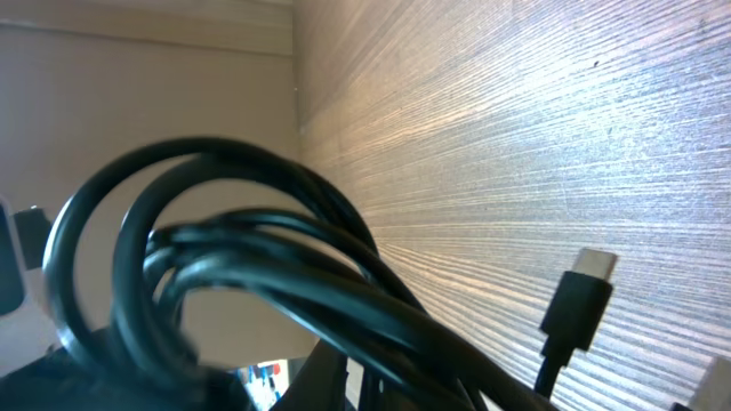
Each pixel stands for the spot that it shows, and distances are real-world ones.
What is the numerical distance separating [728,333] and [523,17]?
21.2 cm

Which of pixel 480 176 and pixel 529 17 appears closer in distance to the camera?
pixel 529 17

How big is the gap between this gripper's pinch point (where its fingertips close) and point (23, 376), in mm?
107

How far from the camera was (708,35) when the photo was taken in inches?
6.39

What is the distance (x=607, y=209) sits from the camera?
20.8cm

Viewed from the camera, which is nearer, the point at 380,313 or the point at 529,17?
the point at 380,313

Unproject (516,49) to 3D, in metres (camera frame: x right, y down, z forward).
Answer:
(0.109, -0.109, 0.259)

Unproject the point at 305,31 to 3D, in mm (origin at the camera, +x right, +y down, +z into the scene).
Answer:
(-112, -345, 732)

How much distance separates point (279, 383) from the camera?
6.565ft

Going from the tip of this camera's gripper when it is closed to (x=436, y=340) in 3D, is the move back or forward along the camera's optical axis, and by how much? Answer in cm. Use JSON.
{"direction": "back", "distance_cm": 2.3}

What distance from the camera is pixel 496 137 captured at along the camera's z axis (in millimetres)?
283

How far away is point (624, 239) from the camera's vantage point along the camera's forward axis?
0.659 ft

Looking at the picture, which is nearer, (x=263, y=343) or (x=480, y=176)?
(x=480, y=176)

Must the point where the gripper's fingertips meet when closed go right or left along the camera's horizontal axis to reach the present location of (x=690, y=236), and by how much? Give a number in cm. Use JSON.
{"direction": "right", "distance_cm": 15.5}

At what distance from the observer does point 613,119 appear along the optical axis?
0.20 metres

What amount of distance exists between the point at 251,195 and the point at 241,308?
239 millimetres

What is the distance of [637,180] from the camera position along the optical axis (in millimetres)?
192

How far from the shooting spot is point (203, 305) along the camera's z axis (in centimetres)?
74.8

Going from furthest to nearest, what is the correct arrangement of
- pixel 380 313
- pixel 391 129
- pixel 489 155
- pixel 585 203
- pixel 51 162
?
1. pixel 51 162
2. pixel 391 129
3. pixel 489 155
4. pixel 585 203
5. pixel 380 313

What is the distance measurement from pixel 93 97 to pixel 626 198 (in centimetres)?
83.9

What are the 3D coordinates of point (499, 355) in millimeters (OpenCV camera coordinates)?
(111, 121, 296)

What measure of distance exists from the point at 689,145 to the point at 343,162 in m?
0.46

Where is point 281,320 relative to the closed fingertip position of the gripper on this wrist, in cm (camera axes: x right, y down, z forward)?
(-17.6, 21.9, 72.0)

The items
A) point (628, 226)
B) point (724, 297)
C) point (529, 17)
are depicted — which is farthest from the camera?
point (529, 17)

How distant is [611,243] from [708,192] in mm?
52

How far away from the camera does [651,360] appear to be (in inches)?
7.55

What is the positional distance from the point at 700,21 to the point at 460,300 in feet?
0.82
